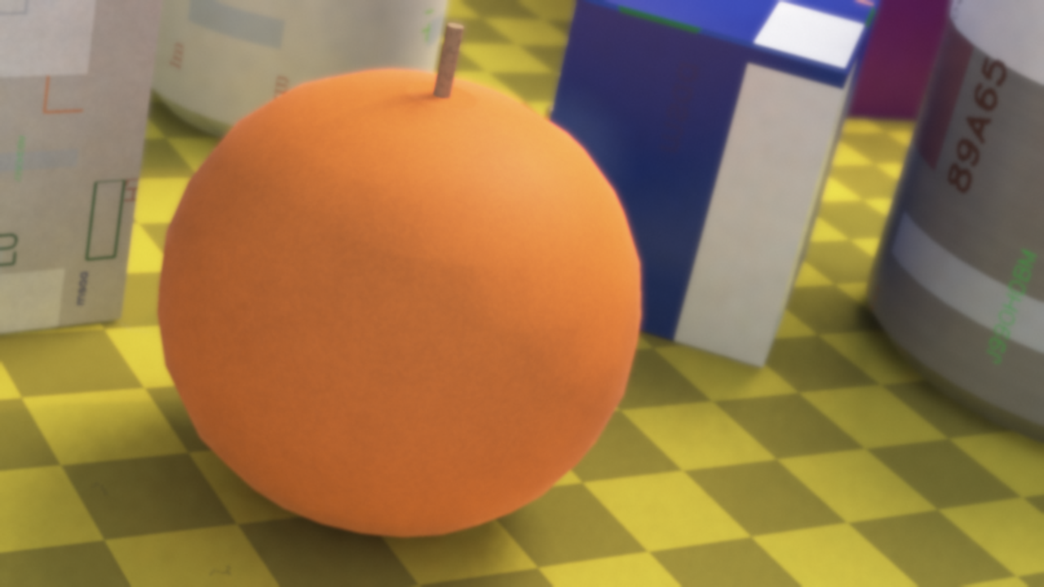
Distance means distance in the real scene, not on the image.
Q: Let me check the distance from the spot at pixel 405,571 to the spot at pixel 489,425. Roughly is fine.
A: 3 cm
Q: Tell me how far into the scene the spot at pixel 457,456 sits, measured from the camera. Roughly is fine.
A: 25 cm
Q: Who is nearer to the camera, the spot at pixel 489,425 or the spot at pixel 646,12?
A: the spot at pixel 489,425
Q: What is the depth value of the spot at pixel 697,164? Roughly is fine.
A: 35 cm
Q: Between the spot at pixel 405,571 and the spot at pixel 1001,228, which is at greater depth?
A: the spot at pixel 1001,228
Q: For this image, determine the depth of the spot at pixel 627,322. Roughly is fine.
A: 27 cm
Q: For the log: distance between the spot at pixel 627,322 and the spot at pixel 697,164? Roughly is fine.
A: 9 cm
